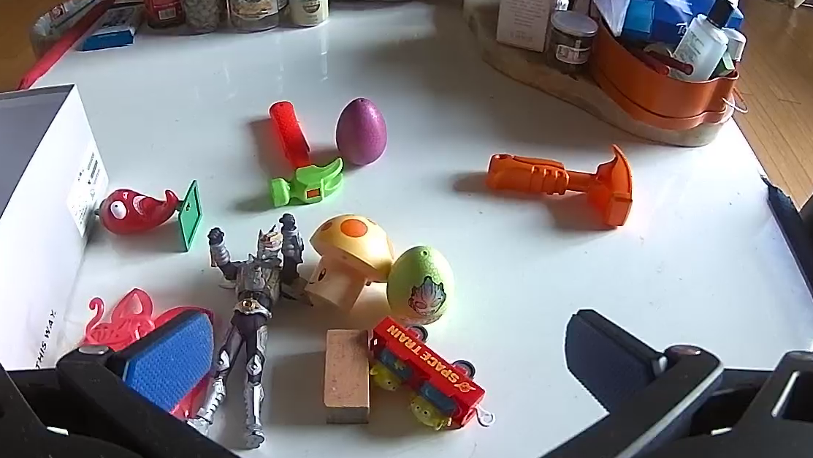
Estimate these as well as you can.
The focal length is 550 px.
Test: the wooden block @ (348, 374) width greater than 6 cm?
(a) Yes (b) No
(b) No
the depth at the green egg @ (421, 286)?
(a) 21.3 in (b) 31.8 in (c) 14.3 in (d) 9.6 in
(c) 14.3 in
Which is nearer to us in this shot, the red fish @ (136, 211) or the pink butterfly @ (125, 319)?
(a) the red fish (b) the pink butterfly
(b) the pink butterfly
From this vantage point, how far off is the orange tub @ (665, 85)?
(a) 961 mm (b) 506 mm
(b) 506 mm
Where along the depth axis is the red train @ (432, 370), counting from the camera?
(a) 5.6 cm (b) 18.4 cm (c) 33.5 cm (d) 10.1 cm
(c) 33.5 cm
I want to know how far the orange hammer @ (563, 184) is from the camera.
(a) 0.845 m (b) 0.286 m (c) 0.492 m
(c) 0.492 m
